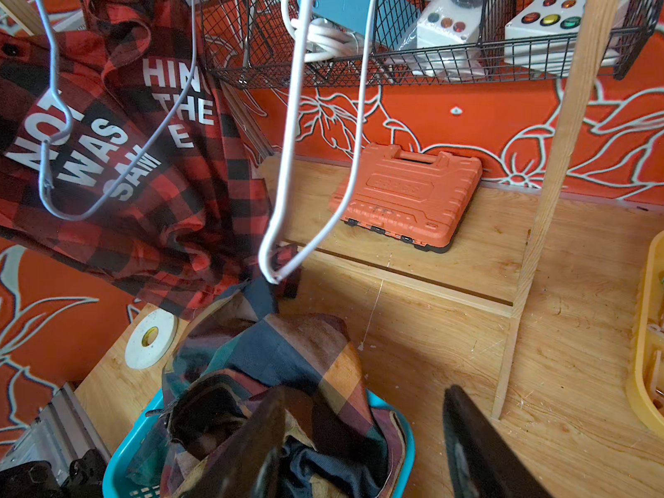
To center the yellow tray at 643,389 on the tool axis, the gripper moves 28 centimeters right and 16 centimeters down.
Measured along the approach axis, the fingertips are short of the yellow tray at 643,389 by 13 centimeters.
